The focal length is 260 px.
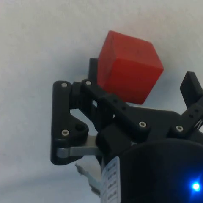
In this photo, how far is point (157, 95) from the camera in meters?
0.328

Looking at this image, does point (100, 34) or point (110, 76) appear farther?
point (100, 34)

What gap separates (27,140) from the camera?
1.177 feet

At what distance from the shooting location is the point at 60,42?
0.871 ft

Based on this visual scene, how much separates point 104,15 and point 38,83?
108 mm

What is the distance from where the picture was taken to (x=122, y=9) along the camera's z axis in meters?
0.249

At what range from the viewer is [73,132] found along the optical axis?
0.479ft

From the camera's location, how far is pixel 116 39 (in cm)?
25.1

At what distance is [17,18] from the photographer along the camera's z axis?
0.802 feet

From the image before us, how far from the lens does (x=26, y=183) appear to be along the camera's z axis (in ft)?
1.406

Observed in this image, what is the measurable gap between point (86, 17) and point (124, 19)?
0.037 metres

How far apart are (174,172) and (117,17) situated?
185 millimetres

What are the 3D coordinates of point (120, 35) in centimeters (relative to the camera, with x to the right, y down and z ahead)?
(1.9, -6.7, 26.1)

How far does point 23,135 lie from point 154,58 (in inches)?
8.16

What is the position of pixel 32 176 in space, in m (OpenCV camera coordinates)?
(-0.111, 0.122, 0.418)

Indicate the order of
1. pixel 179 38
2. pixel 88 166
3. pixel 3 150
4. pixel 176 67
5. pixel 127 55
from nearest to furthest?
pixel 127 55, pixel 179 38, pixel 176 67, pixel 3 150, pixel 88 166

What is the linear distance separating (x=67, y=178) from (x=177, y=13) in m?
0.310

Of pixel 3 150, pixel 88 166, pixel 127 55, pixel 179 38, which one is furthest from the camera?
pixel 88 166

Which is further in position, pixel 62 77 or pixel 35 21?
pixel 62 77

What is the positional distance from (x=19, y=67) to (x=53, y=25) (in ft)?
0.200

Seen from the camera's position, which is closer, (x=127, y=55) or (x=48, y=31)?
(x=127, y=55)

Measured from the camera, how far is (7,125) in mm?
336

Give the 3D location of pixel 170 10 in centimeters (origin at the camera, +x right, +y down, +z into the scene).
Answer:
(6.8, -9.0, 25.4)
